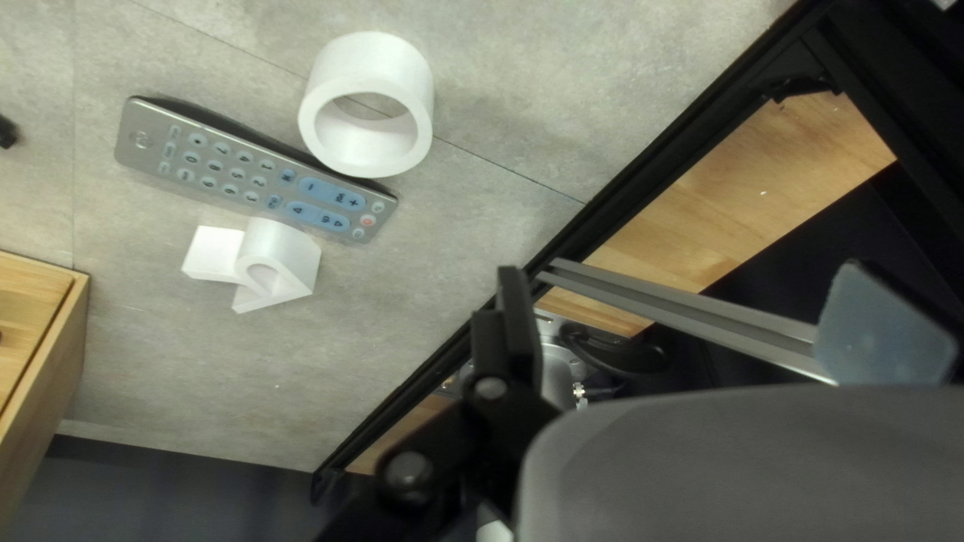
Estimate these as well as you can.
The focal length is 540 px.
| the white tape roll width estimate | 6cm. |
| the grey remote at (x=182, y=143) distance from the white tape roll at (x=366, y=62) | 12cm. |
